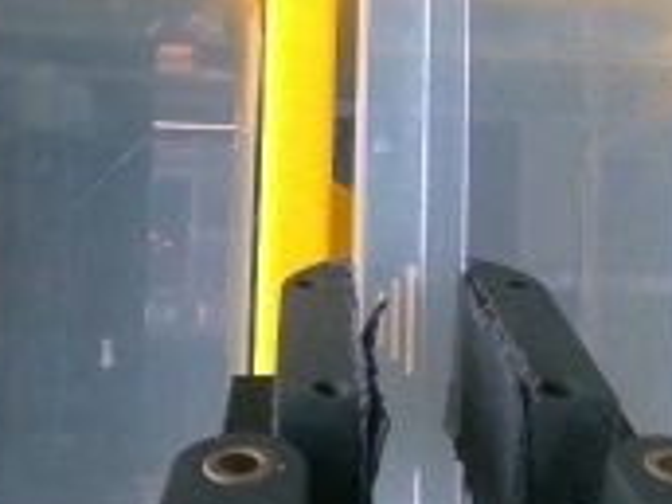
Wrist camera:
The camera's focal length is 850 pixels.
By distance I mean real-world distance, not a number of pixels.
As the crow flies, the point at (478, 420) to the point at (400, 306) is 1.4 cm.
From the point at (197, 490) to the point at (248, 72) it is 10.2 cm.
The point at (197, 490) is at a depth of 7.0 cm.
The range from the camera to the point at (400, 306) is 9.1 cm.
The point at (478, 420) has a depth from the camera of 8.8 cm.
Weighing the point at (427, 287) against the point at (248, 72) for camera distance, the nearer is the point at (427, 287).
